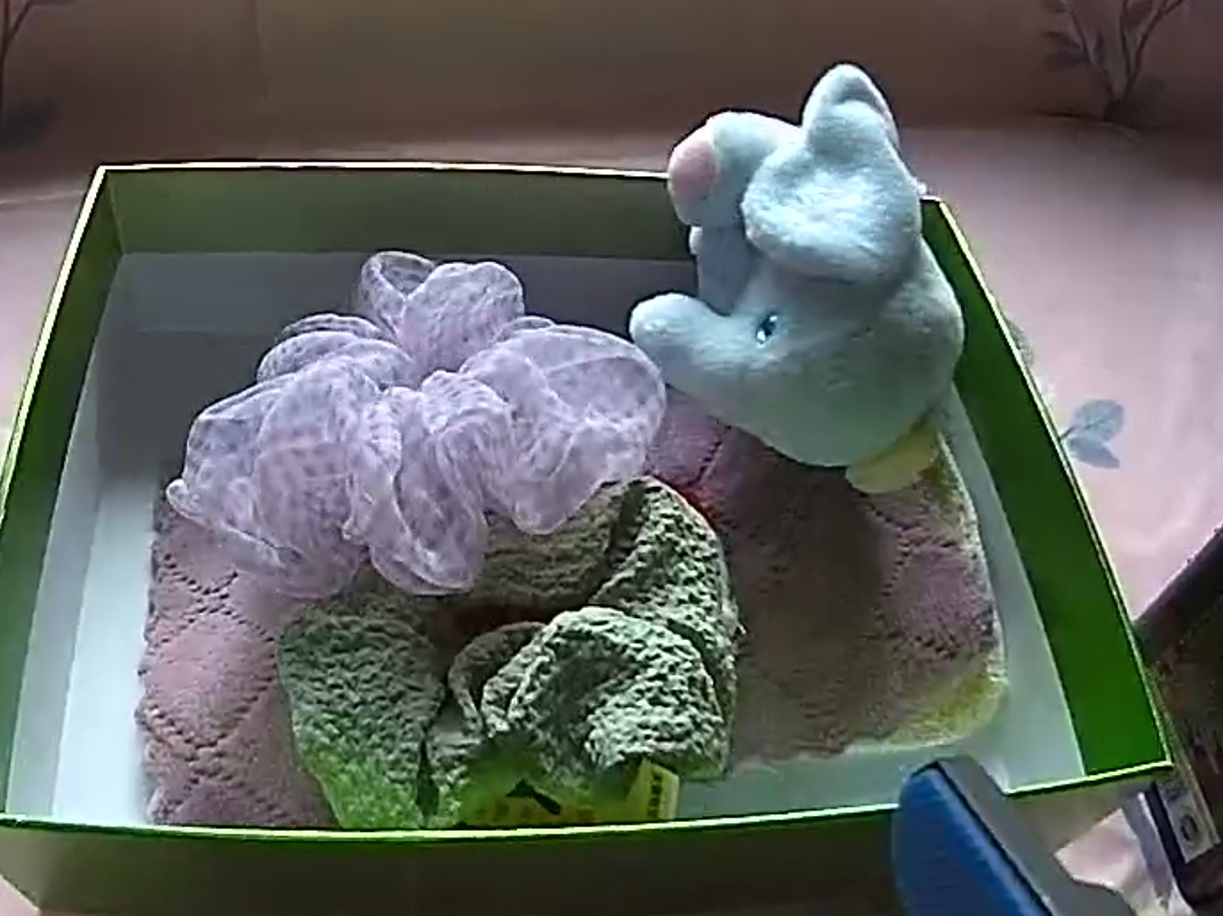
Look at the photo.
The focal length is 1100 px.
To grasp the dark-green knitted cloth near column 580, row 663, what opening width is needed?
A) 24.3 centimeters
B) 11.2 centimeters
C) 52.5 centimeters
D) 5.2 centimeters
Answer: D) 5.2 centimeters
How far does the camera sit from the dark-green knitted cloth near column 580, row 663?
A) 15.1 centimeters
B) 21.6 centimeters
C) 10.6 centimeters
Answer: B) 21.6 centimeters
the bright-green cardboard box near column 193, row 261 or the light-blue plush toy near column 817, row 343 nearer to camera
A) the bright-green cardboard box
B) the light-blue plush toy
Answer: B) the light-blue plush toy
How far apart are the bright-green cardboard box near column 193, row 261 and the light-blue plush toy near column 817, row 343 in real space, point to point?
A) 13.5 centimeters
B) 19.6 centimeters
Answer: B) 19.6 centimeters
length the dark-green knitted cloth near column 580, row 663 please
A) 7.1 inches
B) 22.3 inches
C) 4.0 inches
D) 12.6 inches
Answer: C) 4.0 inches
